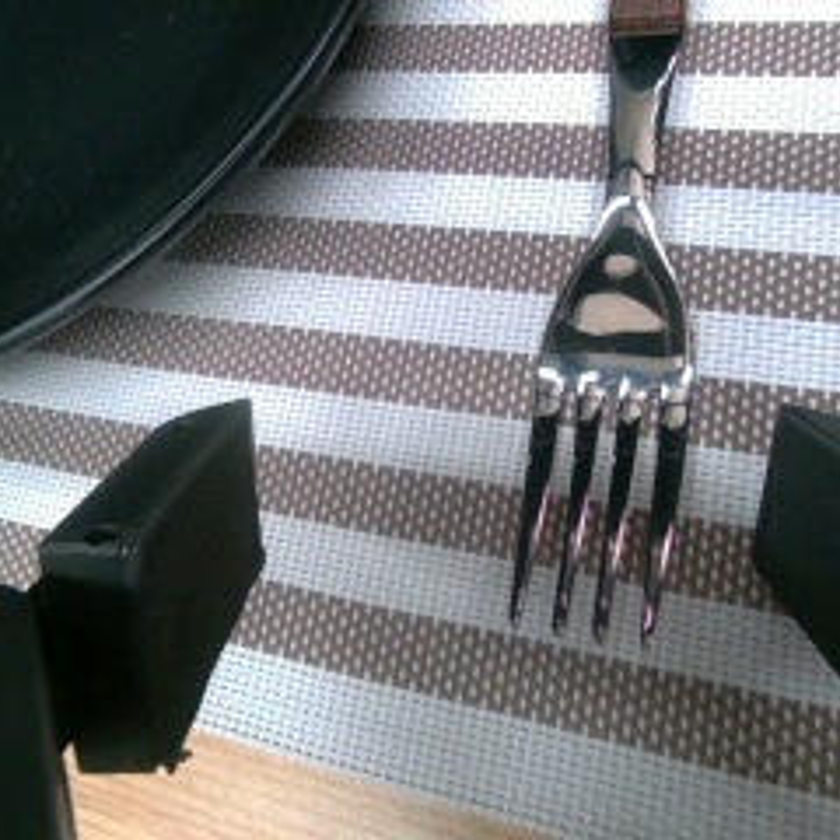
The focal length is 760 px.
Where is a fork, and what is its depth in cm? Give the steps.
Position in the image: (617, 372)
Endpoints: (555, 310), (691, 325)
Size in the image = √((691 − 555)² + (325 − 310)²) = 137 px
True size ≈ 2.0 cm
Depth = focal length × true size / size in the image = 760 × 2.0 / 137 = 11.1 cm
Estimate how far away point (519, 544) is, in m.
0.115
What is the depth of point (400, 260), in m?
0.139
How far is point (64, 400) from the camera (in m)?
0.150
